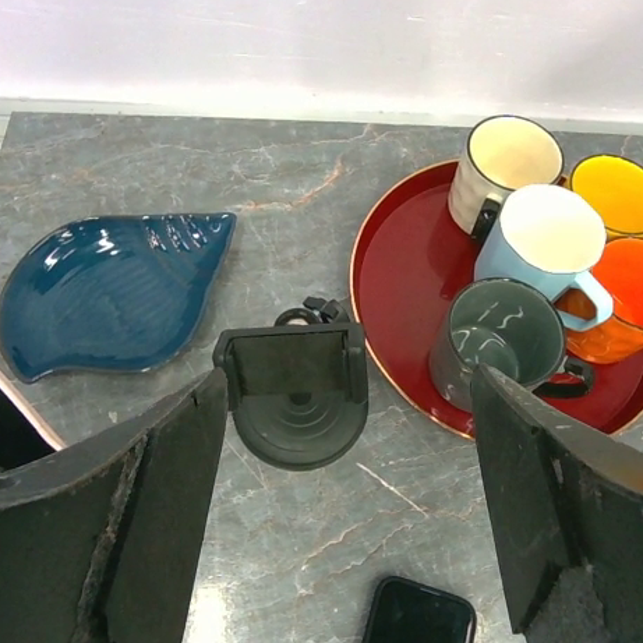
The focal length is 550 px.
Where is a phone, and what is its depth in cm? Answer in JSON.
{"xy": [413, 614], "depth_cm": 38.8}
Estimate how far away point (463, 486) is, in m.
0.44
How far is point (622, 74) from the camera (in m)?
0.60
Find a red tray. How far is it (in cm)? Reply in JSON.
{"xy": [413, 255], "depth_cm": 52.9}
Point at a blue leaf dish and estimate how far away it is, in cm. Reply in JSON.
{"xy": [106, 296], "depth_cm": 46.6}
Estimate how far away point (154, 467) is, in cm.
9.5
